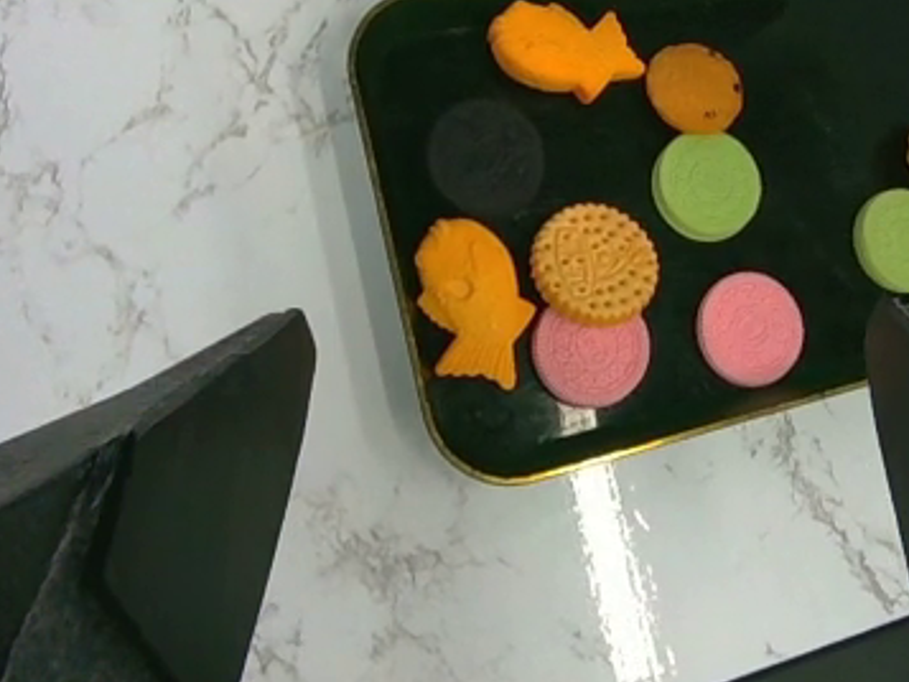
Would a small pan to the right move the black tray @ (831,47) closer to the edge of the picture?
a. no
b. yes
a
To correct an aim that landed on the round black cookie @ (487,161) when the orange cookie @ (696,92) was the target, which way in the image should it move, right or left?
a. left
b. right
b
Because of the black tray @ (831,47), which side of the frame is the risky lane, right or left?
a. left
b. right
b
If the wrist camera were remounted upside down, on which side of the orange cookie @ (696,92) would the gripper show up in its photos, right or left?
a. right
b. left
a
